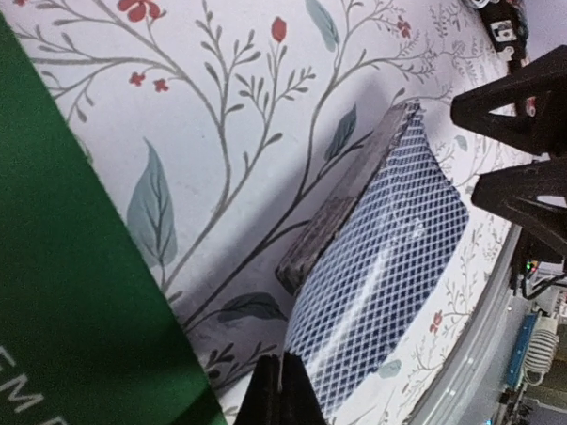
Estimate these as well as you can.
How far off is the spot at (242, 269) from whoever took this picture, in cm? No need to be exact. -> around 9 centimeters
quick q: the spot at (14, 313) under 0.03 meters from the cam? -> no
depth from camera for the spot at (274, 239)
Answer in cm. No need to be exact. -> around 10 centimeters
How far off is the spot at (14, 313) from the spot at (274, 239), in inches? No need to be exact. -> around 3 inches
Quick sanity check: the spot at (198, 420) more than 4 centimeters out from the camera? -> yes
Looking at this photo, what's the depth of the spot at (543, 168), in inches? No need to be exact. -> around 4 inches
